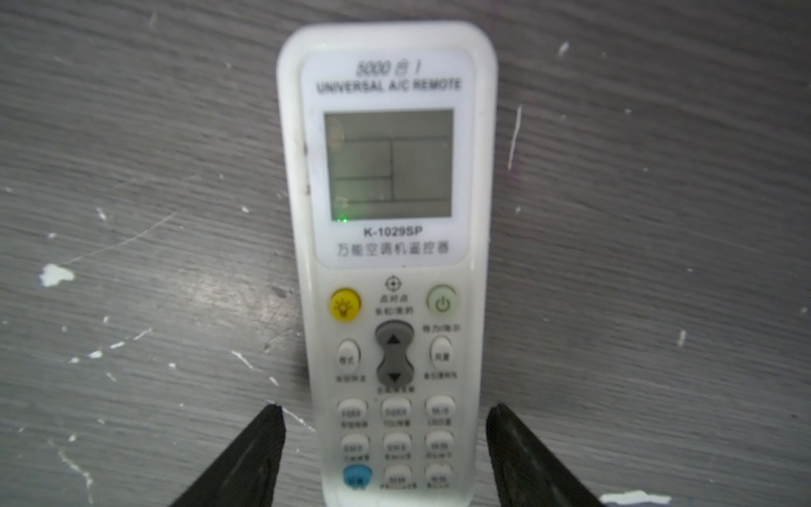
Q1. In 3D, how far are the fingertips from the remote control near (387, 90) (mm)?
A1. Approximately 91 mm.

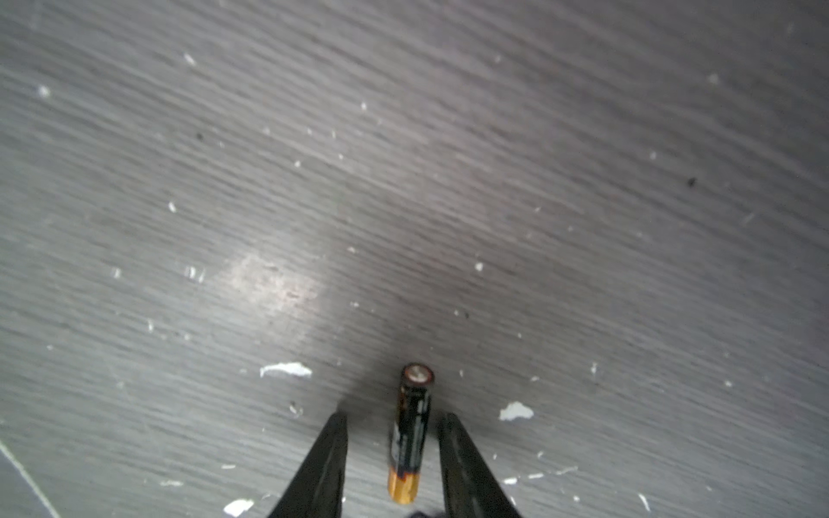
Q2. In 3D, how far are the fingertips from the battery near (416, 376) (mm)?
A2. Approximately 21 mm.

